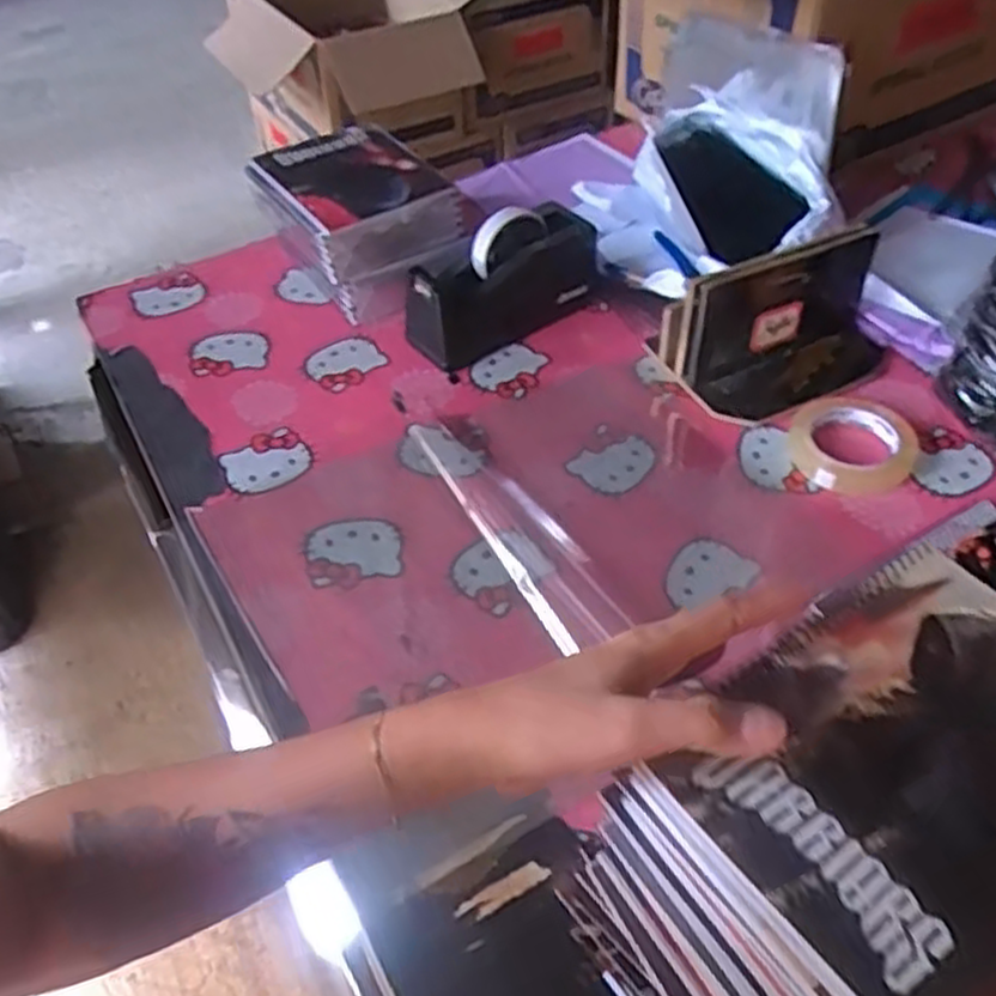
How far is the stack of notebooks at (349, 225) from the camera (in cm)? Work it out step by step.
Edge pixels: (268, 151), (401, 310)
Actual size ≈ 22.7 cm
Size in pixels = √((401 − 268)² + (310 − 151)²) = 207 px
Focal length ≈ 920 px
Distance = focal length × actual size / size in pixels = 920 × 22.7 / 207 = 100.9 cm
